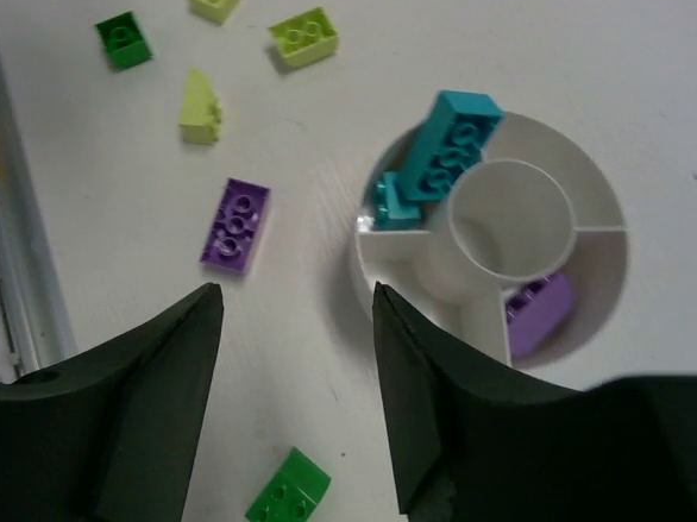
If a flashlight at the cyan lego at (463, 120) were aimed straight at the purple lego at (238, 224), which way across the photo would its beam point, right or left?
left

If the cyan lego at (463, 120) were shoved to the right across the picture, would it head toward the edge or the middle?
the edge

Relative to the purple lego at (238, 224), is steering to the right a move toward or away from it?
away from

